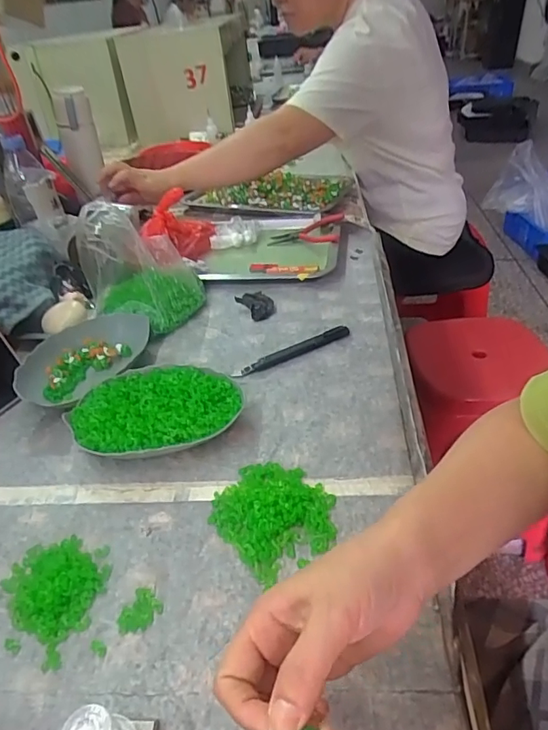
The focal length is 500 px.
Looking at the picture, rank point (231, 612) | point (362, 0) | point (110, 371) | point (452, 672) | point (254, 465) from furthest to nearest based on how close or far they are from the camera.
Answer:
point (362, 0), point (110, 371), point (254, 465), point (231, 612), point (452, 672)

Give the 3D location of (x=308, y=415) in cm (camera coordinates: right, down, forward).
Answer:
(3.4, 5.0, 49.8)

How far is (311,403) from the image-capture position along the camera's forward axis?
511 mm

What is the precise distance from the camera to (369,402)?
50.8 centimetres

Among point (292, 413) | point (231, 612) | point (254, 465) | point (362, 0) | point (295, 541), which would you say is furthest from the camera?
point (362, 0)

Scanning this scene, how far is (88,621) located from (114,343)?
13.23 inches

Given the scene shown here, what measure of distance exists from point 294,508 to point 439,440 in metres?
0.577

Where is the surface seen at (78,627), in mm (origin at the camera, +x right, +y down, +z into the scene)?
(-138, 185, 354)

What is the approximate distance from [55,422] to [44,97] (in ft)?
3.988

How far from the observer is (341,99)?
2.850 feet

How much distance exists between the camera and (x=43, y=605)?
36.0 cm

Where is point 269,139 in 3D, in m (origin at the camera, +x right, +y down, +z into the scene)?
(-0.007, -0.377, 0.844)

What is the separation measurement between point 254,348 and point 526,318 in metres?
1.503

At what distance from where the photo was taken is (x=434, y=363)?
984mm

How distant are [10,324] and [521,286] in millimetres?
1846

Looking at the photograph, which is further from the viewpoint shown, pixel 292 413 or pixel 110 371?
pixel 110 371

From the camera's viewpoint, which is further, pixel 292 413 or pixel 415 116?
pixel 415 116

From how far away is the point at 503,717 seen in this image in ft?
1.236

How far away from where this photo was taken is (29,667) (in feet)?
1.102

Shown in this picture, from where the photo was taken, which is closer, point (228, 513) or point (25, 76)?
point (228, 513)

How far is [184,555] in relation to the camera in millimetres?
393

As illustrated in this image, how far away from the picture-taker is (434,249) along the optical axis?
45.75 inches

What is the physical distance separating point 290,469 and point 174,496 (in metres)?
0.104
